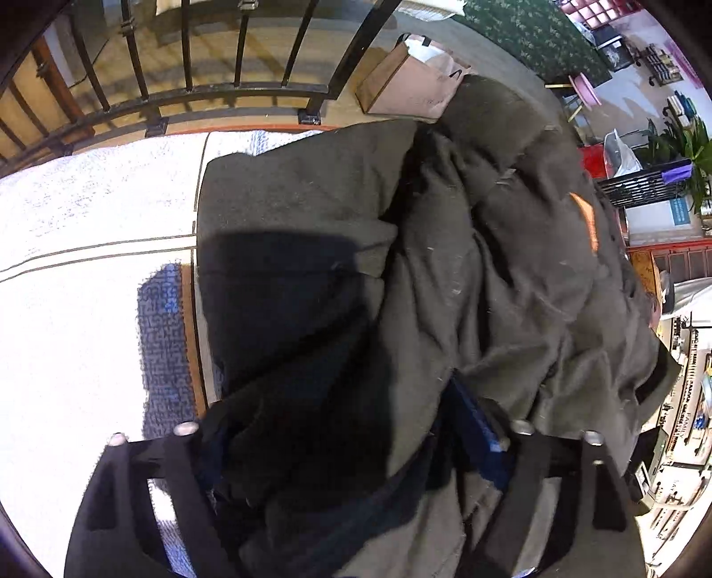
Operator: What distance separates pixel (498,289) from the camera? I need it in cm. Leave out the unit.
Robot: 11.6
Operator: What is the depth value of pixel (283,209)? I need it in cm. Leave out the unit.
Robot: 9.9
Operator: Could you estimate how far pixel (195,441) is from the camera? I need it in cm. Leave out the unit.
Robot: 6.0
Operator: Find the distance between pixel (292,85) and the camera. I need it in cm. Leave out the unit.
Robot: 48.5
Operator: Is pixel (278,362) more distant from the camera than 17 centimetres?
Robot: no
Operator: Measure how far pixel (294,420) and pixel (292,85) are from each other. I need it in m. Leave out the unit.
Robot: 0.690
